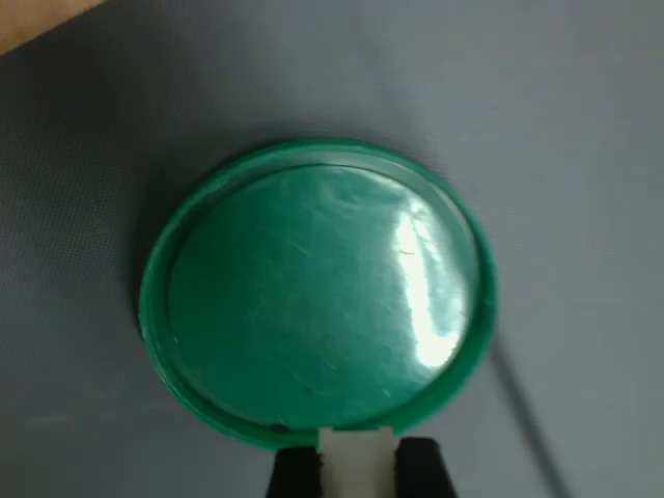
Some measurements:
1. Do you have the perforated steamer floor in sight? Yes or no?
no
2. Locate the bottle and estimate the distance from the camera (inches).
not visible
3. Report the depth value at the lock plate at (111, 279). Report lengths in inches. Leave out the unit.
not in frame
4. Estimate the camera's range to the spot at (317, 191). Report lengths in inches. Leave out the unit.
5.8
5. Is there a green lid in this image? Yes or no?
yes
